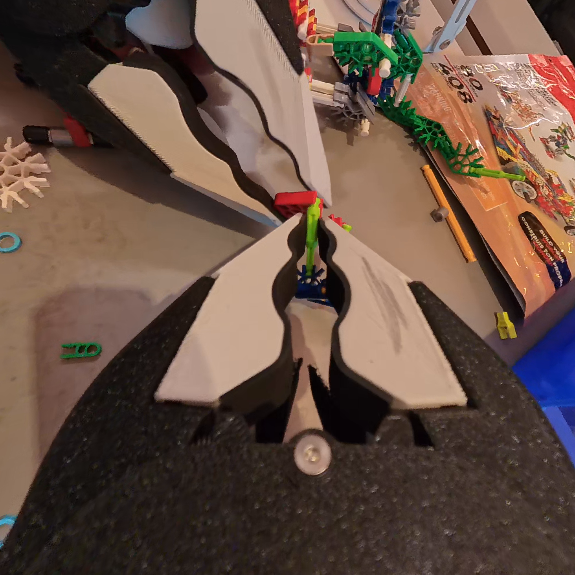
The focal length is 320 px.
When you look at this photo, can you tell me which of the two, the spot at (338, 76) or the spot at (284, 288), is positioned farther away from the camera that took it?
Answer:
The spot at (338, 76)
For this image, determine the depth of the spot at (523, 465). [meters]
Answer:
0.054 m
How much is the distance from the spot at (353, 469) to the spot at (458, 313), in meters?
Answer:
0.207 m
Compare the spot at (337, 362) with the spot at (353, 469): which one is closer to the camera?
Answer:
The spot at (353, 469)
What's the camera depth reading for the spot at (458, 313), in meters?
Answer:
0.224 m
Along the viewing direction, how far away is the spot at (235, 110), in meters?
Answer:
0.204 m
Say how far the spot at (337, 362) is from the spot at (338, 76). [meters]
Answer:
0.254 m
